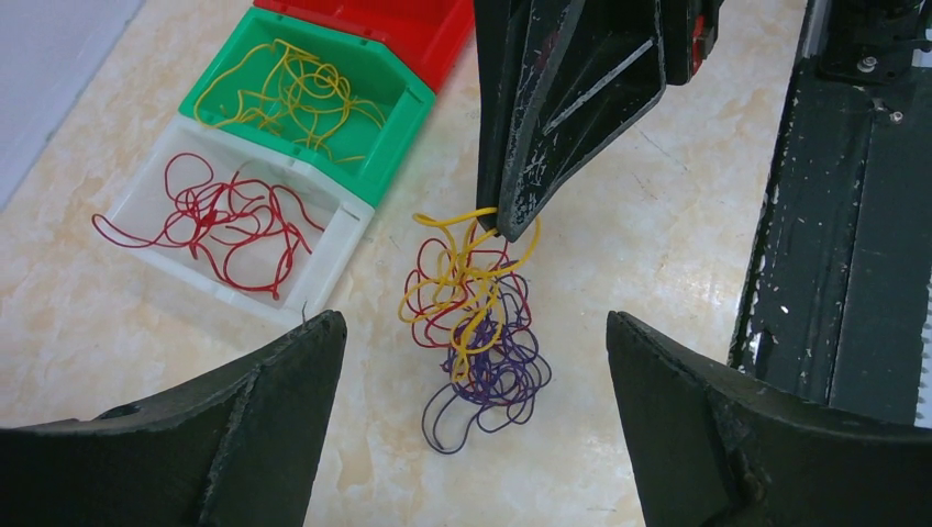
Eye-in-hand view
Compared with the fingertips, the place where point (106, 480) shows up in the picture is lower.
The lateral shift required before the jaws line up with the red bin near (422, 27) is 55 millimeters left.
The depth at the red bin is 496 millimeters.
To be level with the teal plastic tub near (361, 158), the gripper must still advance 263 millimeters.
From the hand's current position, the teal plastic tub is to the left.
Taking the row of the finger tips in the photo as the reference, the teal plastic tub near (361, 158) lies above it.
